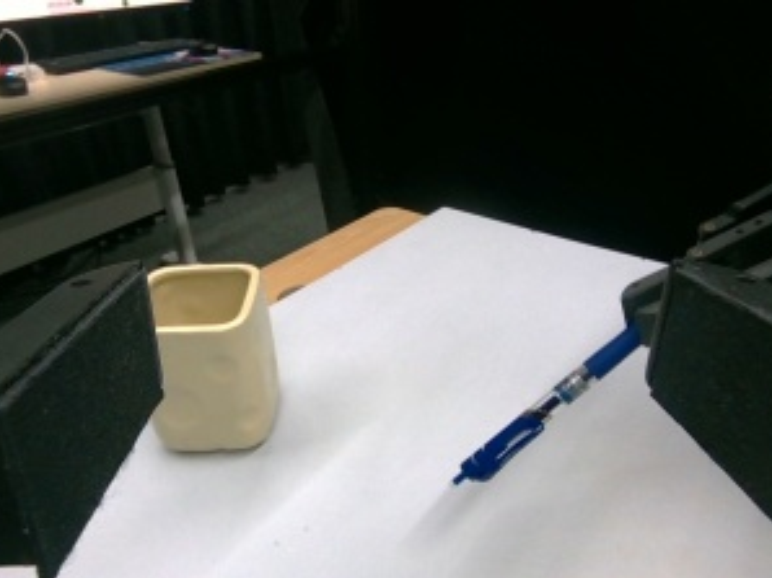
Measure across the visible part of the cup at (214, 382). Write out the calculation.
Physical size ≈ 12.6 cm
Edges: (211, 264), (217, 448)
Size in pixels = √((217 - 211)² + (448 - 264)²) = 184 px
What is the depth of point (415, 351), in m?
0.479
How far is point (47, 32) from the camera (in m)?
1.763
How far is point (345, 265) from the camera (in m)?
0.618
